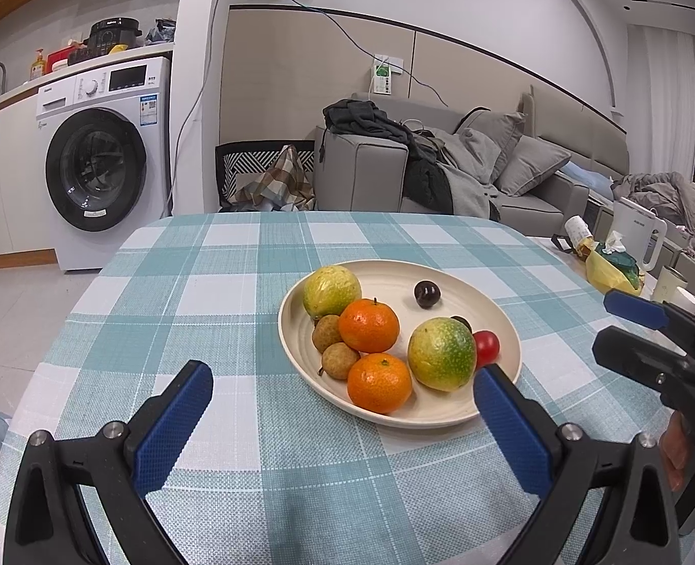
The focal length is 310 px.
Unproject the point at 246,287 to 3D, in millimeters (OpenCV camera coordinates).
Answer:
(-102, 6, 305)

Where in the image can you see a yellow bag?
(605,267)

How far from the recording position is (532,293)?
353 mm

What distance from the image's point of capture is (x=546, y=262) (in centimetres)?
44.6

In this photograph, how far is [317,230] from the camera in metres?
0.447

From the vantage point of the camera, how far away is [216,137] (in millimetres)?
1327

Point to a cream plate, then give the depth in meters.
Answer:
(451,280), 0.308 meters

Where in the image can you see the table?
(198, 284)

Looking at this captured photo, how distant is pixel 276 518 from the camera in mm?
125

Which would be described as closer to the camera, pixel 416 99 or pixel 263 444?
pixel 263 444

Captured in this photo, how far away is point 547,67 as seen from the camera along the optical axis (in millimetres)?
1577

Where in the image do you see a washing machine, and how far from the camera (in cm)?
(101, 157), 94.1 cm

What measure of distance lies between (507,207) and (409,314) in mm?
1148

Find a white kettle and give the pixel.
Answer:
[638, 233]

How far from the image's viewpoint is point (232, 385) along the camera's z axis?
200 millimetres

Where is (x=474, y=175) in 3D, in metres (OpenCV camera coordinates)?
(0.543, -0.455, 1.202)

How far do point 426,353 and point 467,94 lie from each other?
1.966m

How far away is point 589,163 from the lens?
6.360 feet

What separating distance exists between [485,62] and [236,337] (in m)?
2.146

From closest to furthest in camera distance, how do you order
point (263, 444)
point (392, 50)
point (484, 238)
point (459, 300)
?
point (263, 444)
point (459, 300)
point (484, 238)
point (392, 50)

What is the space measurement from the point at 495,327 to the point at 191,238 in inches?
15.16

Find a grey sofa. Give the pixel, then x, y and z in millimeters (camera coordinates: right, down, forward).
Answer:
[360, 170], at (43, -355, 948)

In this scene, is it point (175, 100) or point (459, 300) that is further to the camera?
point (175, 100)
